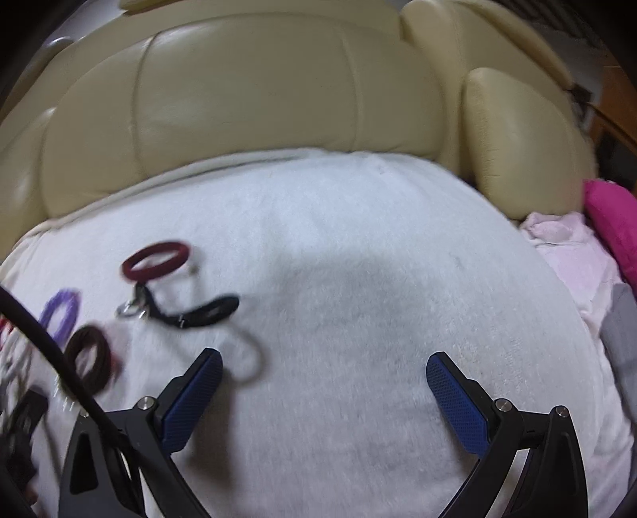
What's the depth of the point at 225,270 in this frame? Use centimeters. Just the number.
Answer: 14.2
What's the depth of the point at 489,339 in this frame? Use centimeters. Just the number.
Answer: 11.9
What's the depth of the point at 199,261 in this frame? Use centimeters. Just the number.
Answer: 14.4
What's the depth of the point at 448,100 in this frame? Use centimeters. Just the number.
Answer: 32.2
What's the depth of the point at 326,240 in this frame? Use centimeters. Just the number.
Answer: 16.2
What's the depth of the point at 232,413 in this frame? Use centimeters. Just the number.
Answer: 9.3
